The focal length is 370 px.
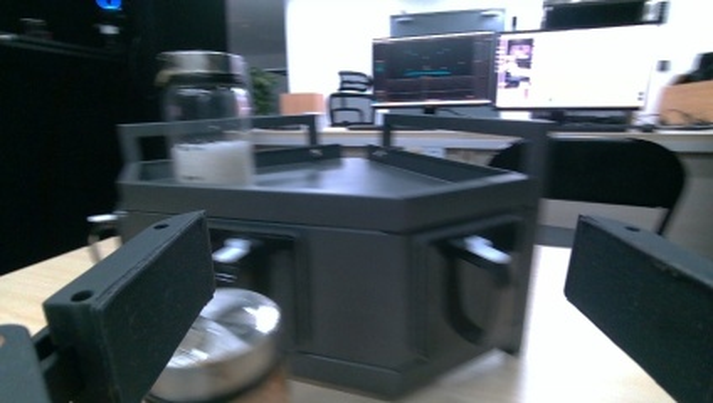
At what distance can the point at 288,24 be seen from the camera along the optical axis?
4.271 m

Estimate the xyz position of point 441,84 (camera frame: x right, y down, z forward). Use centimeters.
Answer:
(44.3, -60.0, 185.4)

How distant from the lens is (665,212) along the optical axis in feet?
2.759

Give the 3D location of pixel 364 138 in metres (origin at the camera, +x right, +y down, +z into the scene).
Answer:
(0.045, -0.294, 1.673)

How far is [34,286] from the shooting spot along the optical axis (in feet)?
1.223

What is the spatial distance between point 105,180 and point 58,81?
383 millimetres

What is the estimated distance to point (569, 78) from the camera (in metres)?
1.609

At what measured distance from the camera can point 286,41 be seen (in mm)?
4315

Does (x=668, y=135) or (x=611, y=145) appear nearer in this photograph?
(x=611, y=145)

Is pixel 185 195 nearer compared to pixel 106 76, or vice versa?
pixel 185 195

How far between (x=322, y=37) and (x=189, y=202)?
4.314 metres

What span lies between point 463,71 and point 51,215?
182.5 centimetres

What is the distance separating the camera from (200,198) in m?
0.226

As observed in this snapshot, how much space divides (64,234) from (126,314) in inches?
63.15

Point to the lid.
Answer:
(222, 336)

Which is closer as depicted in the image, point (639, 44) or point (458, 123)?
point (458, 123)

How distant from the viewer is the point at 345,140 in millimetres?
1698

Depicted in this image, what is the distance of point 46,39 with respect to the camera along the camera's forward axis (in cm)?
124.3
